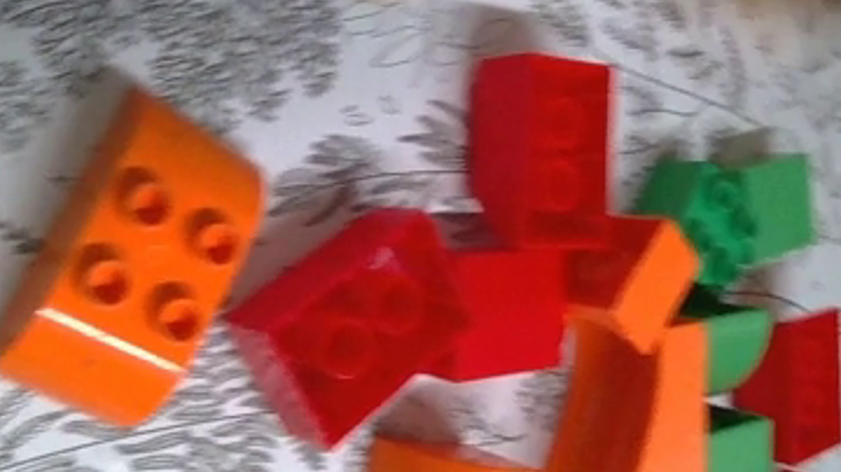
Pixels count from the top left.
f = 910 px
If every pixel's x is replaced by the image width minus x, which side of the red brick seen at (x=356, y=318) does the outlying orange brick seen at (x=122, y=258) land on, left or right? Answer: Right.
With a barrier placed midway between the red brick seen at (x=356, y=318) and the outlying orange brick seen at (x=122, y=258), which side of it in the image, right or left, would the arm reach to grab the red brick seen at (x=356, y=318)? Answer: Right.
